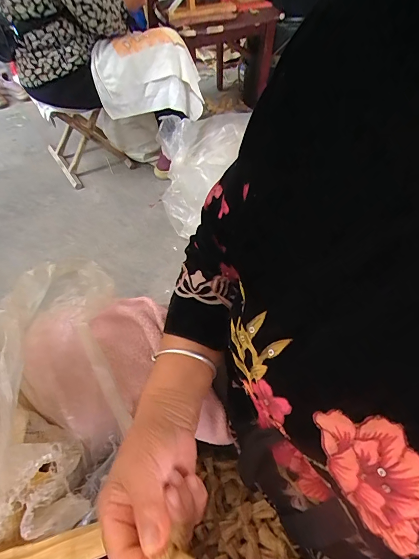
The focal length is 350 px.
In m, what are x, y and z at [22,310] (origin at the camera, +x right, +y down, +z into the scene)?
(-0.224, 0.038, 0.415)

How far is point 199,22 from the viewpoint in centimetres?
115.9

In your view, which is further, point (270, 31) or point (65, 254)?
point (270, 31)

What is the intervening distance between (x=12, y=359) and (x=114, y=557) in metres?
0.199

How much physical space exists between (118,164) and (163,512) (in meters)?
1.354

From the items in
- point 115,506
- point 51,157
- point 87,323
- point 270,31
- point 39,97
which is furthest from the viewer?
point 51,157

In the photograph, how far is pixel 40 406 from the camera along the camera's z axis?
416 mm

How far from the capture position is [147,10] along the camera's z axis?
3.939ft

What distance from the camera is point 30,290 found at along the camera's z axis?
44.4 cm

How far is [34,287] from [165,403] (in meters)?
0.258

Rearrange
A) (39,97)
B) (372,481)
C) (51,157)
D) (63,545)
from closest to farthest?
(372,481) → (63,545) → (39,97) → (51,157)

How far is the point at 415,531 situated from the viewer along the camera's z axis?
188mm

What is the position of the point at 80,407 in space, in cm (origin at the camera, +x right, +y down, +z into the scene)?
(-15.4, 15.3, 41.4)

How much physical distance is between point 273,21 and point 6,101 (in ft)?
4.418

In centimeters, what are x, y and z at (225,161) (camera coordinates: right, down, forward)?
(5.0, -36.9, 107.9)

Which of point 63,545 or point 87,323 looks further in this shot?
point 87,323

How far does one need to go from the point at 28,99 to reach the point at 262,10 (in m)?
1.179

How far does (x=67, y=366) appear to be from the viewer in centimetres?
39.9

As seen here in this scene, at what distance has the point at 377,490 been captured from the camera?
0.200 m

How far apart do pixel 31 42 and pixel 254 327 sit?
1.125 metres

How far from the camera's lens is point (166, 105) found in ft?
3.706

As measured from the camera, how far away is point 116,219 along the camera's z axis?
3.999 ft

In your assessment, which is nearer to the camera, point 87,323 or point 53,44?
point 87,323
